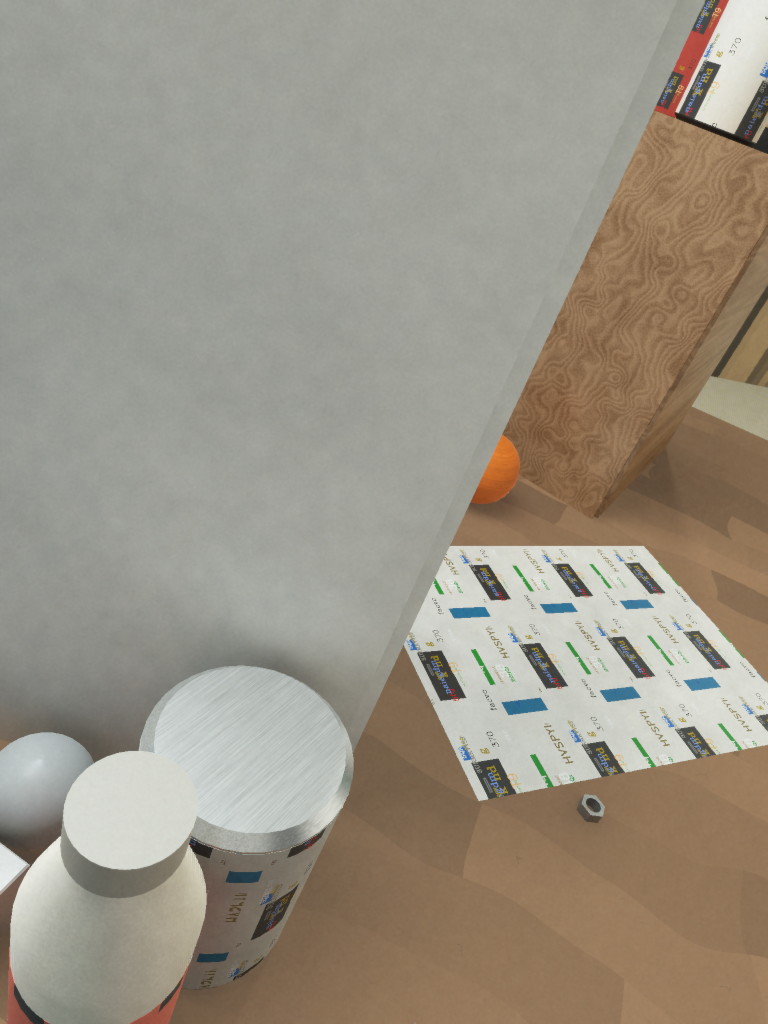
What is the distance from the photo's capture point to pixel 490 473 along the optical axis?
0.597 m

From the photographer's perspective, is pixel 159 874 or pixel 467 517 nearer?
pixel 159 874

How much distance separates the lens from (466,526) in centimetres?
60.5

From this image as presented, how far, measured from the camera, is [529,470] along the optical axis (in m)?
0.702

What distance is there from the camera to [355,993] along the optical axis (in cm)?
29.6

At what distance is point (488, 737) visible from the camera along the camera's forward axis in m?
0.427

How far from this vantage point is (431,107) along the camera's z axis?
0.581 feet

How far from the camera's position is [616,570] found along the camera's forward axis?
0.622 meters

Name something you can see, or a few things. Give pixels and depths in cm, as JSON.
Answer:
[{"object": "can", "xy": [252, 802], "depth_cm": 22.9}]

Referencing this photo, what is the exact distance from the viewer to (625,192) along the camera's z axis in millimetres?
573

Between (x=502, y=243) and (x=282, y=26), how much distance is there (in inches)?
2.93

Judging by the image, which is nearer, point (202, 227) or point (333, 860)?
point (202, 227)

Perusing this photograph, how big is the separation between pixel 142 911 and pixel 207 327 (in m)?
0.157

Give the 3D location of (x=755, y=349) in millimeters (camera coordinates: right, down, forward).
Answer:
(2089, -914, 4029)

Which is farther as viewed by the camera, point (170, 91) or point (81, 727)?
point (81, 727)

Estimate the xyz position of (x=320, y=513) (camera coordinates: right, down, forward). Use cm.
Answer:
(-2.2, 0.1, 24.7)

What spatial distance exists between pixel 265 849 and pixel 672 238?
53.9 cm

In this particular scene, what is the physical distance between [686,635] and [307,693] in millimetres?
410
